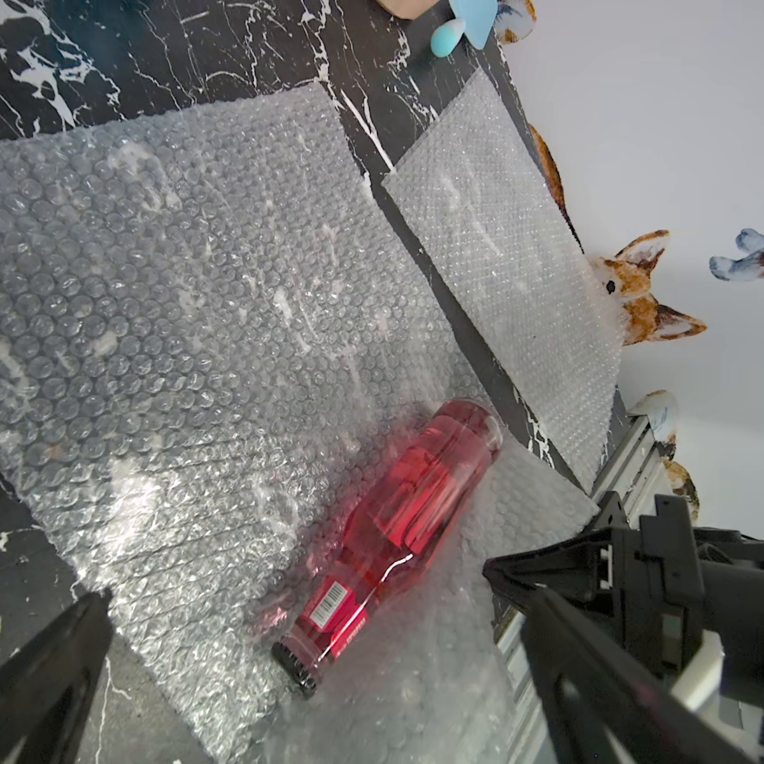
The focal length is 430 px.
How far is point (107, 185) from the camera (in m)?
0.23
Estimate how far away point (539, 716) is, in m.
0.36
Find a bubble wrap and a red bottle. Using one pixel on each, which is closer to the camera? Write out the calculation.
Bubble wrap: pixel (468, 189), depth ≈ 45.9 cm
Red bottle: pixel (400, 521), depth ≈ 25.5 cm
Depths: 25.5 < 45.9
Answer: red bottle
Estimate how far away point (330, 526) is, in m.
0.27
